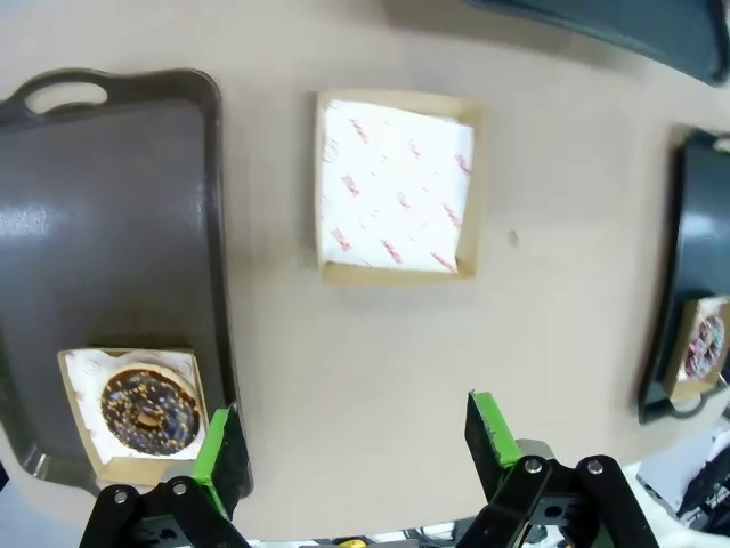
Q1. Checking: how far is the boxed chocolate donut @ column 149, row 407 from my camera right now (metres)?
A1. Close to 0.303 metres.

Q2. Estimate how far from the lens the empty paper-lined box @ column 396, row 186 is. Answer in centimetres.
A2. Roughly 33.2 centimetres.

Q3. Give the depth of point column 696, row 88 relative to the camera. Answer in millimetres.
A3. Approximately 363 millimetres.

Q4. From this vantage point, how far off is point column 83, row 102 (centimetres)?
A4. It's about 26.1 centimetres away.

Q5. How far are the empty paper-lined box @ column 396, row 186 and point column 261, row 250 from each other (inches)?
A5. My estimate is 4.8 inches.

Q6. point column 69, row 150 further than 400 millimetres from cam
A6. No

